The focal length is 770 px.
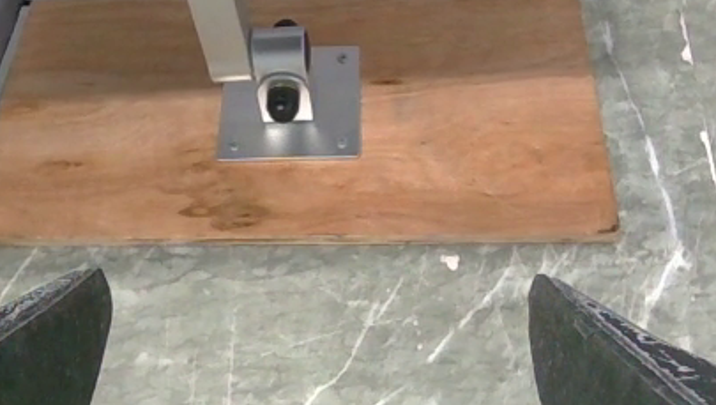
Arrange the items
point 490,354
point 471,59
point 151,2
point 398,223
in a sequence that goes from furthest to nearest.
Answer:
point 151,2, point 471,59, point 398,223, point 490,354

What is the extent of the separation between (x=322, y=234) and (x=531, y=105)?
0.178 m

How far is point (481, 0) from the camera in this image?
23.54 inches

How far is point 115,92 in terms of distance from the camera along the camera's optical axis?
22.29 inches

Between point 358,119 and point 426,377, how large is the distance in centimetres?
18.8

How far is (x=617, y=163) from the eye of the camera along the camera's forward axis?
53.2 centimetres

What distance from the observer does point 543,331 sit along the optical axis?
139 mm

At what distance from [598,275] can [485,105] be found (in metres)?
0.143

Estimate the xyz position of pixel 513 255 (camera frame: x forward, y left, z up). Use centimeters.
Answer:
(50.0, -10.1, -3.5)

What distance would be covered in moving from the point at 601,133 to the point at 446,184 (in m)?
0.116

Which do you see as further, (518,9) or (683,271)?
(518,9)

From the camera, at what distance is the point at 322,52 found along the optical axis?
573 mm

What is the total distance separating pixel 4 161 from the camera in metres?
0.540

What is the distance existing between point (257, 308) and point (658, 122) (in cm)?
31.2

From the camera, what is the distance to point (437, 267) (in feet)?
1.637

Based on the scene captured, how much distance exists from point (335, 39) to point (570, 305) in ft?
1.588

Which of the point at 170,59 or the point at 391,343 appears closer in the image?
the point at 391,343

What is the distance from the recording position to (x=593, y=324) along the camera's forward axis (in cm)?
11.3

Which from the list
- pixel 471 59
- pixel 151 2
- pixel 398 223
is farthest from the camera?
pixel 151 2

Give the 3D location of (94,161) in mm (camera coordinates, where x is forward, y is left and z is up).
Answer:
(536, 186, 29)

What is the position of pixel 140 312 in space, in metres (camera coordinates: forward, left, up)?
(0.492, 0.141, -0.071)

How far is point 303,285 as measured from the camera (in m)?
0.496

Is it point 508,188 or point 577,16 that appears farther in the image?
point 577,16
